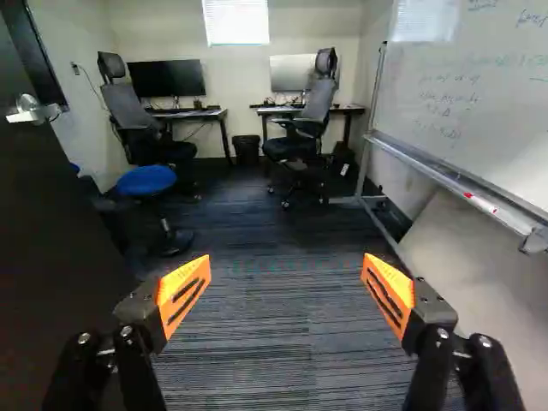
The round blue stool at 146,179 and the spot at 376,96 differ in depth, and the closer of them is the round blue stool at 146,179.
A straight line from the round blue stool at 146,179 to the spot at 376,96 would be 1.63 meters long.
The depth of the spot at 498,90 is 0.64 meters.
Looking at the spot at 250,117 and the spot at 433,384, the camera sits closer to the spot at 433,384.
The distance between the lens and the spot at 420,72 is 1.00 meters.
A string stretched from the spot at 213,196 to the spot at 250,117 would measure 1.34 meters.
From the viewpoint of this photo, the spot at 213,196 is 2.20 meters away.
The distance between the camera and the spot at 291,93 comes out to 2.67 meters.
